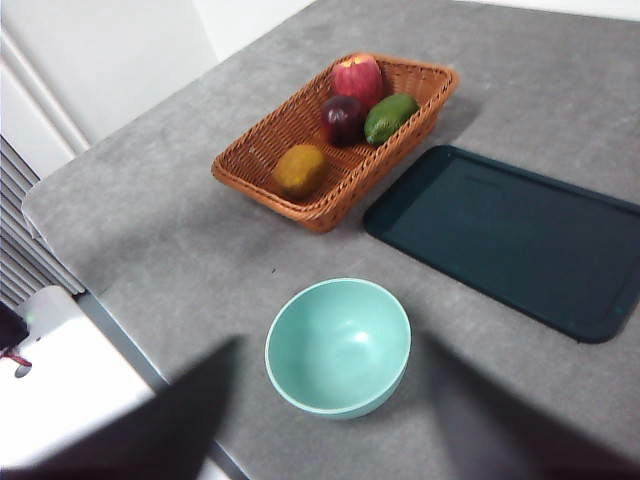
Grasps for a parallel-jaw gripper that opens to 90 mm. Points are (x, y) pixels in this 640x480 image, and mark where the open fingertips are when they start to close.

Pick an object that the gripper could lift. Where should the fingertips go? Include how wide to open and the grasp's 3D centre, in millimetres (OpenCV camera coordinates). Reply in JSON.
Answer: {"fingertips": [[267, 395], [345, 357]], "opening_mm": 73, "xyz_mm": [-18, 118, 385]}

